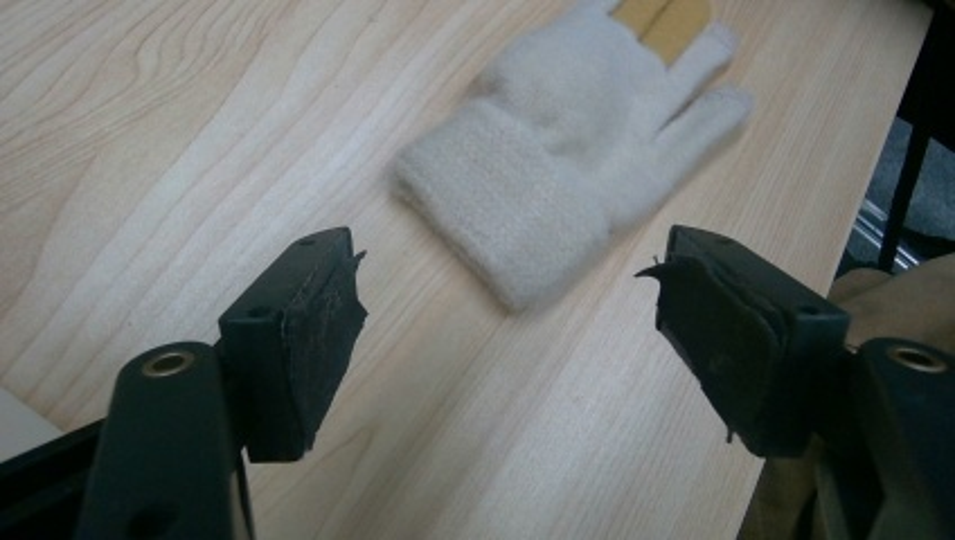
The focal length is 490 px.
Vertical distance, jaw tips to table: 7 cm
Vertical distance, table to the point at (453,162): 2 cm
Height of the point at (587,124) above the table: 2 cm
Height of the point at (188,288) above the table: 0 cm
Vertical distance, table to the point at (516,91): 3 cm
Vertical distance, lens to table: 17 cm
